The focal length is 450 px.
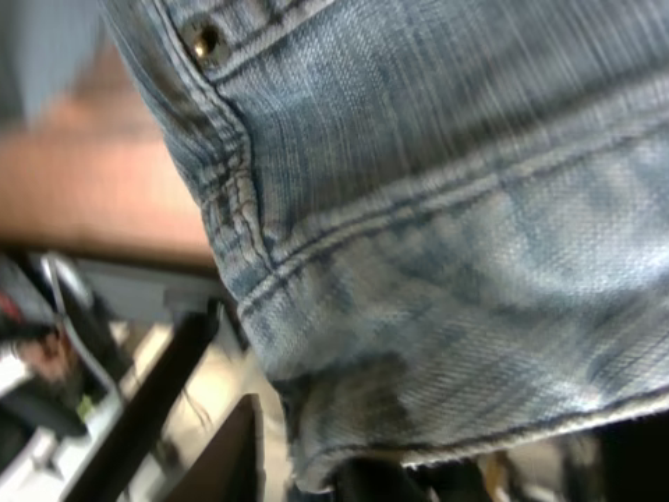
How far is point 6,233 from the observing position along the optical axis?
341 mm

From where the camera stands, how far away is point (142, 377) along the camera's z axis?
0.251 m

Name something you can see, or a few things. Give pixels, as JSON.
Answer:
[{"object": "denim hem", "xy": [462, 280]}]

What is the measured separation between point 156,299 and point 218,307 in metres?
0.049

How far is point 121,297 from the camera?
0.996 ft

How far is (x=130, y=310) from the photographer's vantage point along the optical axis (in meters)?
0.311

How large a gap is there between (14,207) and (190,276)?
0.159 metres

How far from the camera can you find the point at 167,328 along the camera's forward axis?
0.302m

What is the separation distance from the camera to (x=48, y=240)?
32.7 cm

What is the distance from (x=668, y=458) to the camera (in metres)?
0.168

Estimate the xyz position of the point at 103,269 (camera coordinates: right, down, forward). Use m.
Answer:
(-0.156, 0.013, 0.295)

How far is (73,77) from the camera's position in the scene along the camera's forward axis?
0.212 meters

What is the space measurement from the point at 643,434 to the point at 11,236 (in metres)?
0.416

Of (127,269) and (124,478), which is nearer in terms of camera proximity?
(124,478)

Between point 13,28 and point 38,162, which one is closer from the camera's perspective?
point 13,28

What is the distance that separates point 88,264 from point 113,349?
82 millimetres

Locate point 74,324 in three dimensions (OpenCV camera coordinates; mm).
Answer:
(-195, 55, 325)

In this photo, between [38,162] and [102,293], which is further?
[102,293]
